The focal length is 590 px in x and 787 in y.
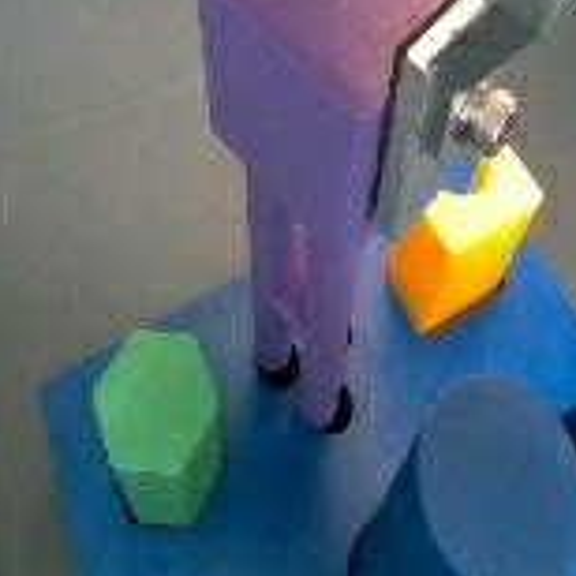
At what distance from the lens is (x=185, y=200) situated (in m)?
0.349

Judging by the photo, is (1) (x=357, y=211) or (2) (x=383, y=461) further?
(2) (x=383, y=461)

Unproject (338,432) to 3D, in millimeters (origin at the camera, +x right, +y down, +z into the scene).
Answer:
(23, 48, 270)

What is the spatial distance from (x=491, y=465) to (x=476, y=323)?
0.452 feet

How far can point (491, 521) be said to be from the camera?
13.6 cm

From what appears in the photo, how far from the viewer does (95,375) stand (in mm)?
250

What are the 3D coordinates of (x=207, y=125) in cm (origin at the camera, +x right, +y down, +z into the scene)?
(-5.2, -7.9, 37.2)

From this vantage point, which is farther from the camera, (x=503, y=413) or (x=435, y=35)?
(x=503, y=413)

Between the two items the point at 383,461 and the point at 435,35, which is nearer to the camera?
the point at 435,35

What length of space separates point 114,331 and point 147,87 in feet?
0.443

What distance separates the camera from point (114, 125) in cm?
36.8

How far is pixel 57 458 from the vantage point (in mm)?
236

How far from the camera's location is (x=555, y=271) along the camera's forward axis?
346 millimetres

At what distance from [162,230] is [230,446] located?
0.432 feet

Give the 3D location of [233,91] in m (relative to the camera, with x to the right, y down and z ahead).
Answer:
(-0.015, -0.041, 0.161)

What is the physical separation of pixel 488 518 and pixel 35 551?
214 millimetres

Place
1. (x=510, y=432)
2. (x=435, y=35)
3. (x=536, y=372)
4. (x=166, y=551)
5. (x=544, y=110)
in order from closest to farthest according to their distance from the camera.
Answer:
(x=435, y=35)
(x=510, y=432)
(x=166, y=551)
(x=536, y=372)
(x=544, y=110)

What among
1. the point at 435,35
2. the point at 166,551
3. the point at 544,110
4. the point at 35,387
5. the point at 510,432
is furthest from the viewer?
the point at 544,110

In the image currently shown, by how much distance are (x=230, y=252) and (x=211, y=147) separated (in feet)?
0.198

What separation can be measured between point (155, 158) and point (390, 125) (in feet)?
0.810

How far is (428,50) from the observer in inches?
4.81

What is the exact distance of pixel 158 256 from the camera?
333mm

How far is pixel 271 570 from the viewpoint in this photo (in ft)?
0.741
